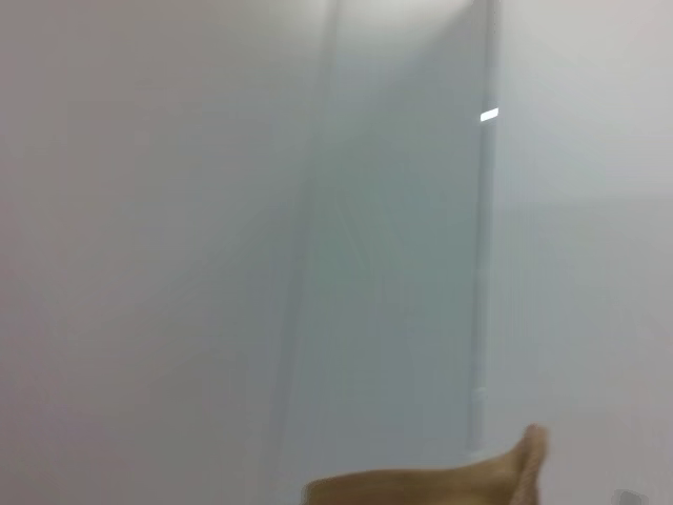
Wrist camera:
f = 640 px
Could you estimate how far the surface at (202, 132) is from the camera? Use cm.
57.7
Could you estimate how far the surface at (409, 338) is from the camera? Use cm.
80.3
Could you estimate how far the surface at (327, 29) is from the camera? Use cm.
74.2
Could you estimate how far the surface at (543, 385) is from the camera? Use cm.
88.7
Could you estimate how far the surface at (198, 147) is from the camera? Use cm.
57.0
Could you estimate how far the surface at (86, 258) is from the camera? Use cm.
47.6
